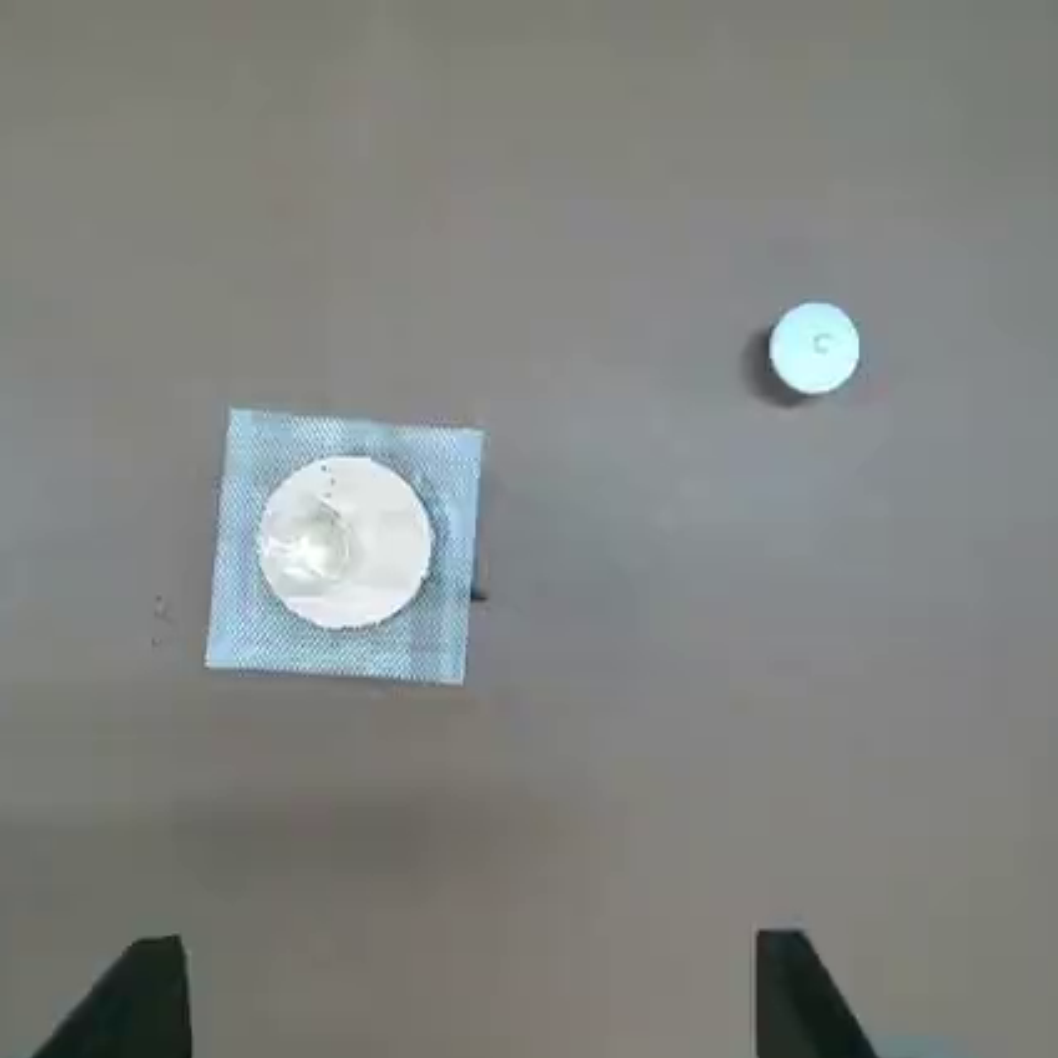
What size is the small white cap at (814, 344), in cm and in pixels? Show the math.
Real span ≈ 5.4 cm
Opposite edges: (814, 302), (814, 394)
Apparent span = 394 − 302 = 92 px
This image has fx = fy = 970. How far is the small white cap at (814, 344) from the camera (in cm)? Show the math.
Depth = focal length × real span / apparent span = 970 × 5.4 / 92 = 56.9 cm
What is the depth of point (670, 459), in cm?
59.9
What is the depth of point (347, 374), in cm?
59.7
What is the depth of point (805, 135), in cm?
59.3
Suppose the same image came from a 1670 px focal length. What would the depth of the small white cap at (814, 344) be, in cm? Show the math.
Depth = focal length × real span / apparent span = 1670 × 5.4 / 92 = 98.0 cm
